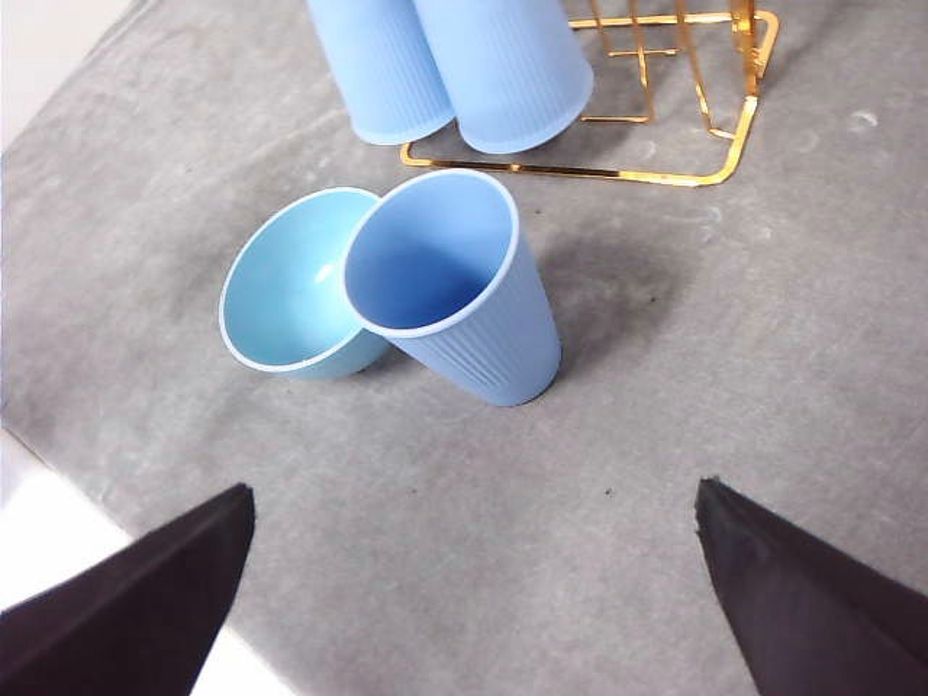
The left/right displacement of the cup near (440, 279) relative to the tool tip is 1.8 centimeters left.
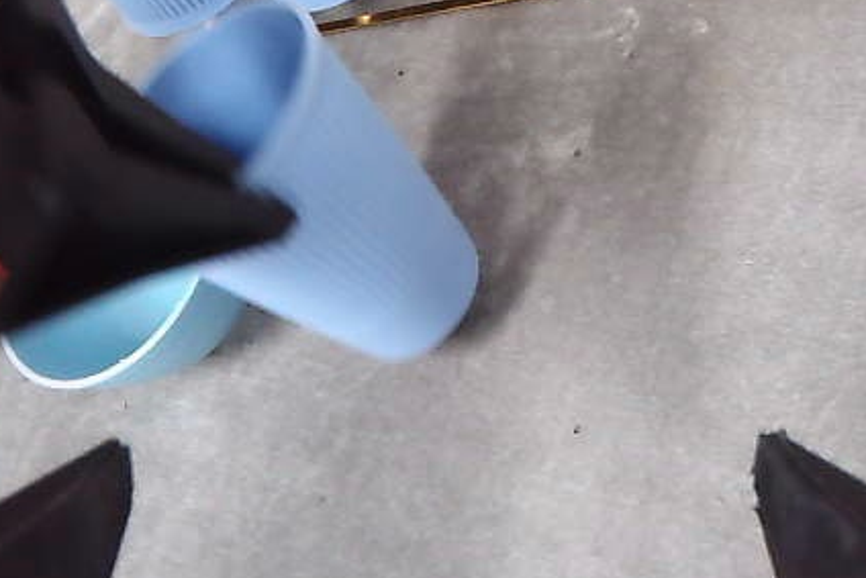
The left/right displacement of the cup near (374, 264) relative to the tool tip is 2.1 centimeters left.
